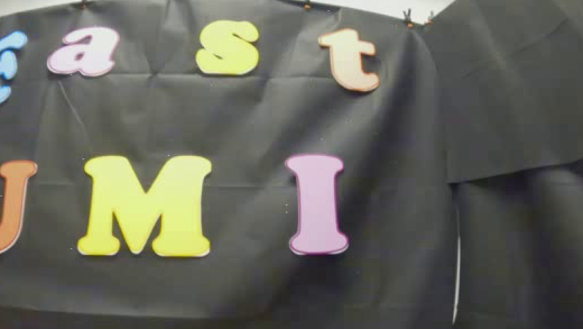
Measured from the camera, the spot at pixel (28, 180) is 84 cm away.
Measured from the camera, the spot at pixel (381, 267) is 99 cm away.
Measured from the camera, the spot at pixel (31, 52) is 95 cm away.
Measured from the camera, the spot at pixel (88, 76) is 100 cm away.
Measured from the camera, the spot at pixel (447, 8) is 112 cm away.
